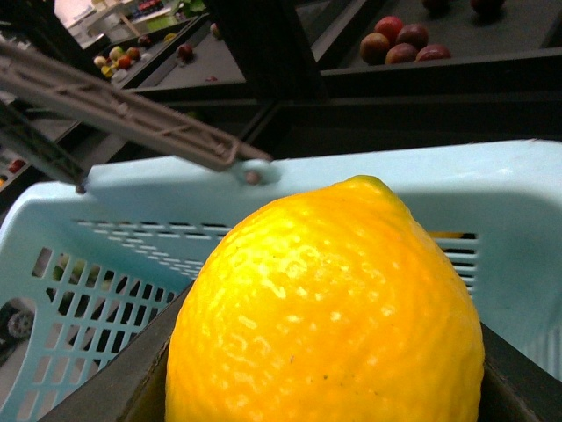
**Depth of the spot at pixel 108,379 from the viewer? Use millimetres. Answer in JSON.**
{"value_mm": 63}

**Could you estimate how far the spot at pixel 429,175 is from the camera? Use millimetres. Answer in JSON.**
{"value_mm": 123}

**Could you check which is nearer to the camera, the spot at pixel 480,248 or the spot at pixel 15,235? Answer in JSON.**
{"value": "spot at pixel 480,248"}

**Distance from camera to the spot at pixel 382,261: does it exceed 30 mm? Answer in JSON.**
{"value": true}

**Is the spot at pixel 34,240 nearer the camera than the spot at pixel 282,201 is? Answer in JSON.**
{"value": false}

